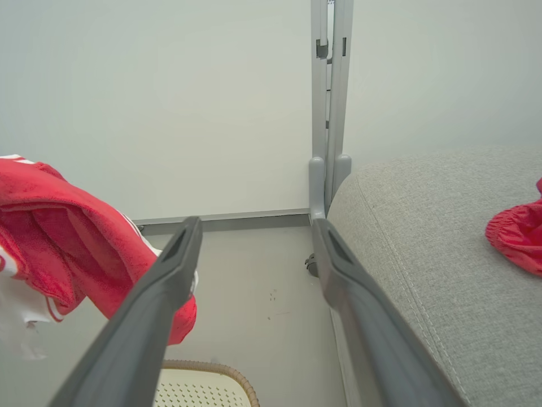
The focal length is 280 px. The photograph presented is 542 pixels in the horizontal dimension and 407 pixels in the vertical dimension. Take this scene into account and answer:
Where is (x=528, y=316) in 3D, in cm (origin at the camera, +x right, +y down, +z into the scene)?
(19.2, 8.4, 20.4)

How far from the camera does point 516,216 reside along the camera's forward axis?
9.39 inches

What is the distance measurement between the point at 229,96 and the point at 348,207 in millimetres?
423

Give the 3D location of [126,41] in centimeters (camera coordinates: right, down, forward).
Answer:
(-32.3, -36.5, 60.9)

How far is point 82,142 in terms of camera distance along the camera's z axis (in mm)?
728

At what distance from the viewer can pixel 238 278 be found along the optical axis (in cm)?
74.6

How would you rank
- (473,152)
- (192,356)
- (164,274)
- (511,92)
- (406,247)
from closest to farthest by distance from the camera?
(164,274)
(406,247)
(473,152)
(192,356)
(511,92)

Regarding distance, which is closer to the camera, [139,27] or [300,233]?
[139,27]

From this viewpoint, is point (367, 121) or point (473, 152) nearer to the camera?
point (473, 152)

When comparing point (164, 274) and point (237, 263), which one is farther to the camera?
point (237, 263)

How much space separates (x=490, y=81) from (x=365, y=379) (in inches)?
32.48

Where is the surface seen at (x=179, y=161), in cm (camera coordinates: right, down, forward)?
(-25.6, -11.9, 76.2)

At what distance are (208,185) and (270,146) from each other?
0.215 metres

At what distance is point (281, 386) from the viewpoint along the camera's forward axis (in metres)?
0.504

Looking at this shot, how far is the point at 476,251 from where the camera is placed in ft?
0.867

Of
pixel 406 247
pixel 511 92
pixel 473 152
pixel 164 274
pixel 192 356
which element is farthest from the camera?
pixel 511 92

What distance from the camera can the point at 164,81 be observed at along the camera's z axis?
656 millimetres

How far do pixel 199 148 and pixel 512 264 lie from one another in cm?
67.4

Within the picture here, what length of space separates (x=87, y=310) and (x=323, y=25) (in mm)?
895

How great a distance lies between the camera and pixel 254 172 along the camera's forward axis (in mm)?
783

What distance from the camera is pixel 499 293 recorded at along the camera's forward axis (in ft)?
0.739

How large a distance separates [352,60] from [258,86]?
0.699ft

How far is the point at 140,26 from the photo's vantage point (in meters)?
0.596
